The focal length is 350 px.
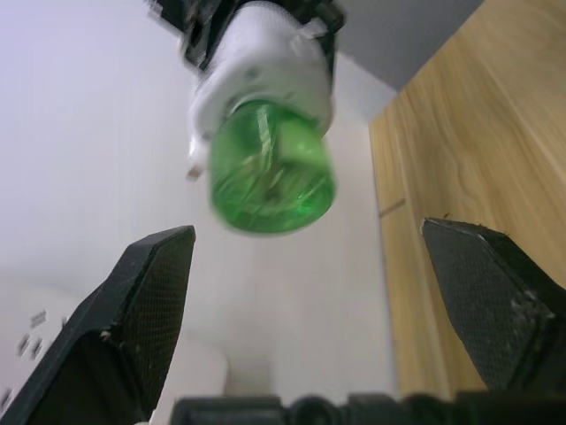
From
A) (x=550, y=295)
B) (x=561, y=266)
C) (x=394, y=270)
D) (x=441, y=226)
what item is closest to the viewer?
(x=550, y=295)

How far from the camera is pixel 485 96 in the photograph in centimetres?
44.1

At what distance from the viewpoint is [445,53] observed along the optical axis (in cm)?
55.8

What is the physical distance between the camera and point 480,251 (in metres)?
0.076

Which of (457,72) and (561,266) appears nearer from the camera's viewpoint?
(561,266)

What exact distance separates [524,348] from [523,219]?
327 mm

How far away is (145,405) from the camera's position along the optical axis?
0.068 metres

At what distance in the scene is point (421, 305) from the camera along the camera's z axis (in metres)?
0.410

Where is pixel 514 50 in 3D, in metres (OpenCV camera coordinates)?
(0.285, -0.194, 0.423)

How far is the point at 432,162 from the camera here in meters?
0.489

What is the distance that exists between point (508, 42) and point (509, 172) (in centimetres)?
19.0

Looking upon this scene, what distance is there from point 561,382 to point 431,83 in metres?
0.589

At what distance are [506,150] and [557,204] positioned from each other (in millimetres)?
93

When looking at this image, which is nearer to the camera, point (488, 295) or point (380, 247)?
point (488, 295)

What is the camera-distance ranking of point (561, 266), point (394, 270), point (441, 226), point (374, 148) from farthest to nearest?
point (374, 148), point (394, 270), point (561, 266), point (441, 226)

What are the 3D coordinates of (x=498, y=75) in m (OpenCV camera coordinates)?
(0.272, -0.167, 0.434)

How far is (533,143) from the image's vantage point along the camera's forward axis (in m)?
0.352

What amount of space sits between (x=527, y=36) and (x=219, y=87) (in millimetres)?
453

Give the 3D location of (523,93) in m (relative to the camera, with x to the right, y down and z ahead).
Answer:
(0.271, -0.129, 0.387)

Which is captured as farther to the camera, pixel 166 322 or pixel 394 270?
pixel 394 270

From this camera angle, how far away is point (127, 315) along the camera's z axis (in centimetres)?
6.3

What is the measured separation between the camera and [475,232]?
0.265ft

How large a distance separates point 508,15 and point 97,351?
1.915ft
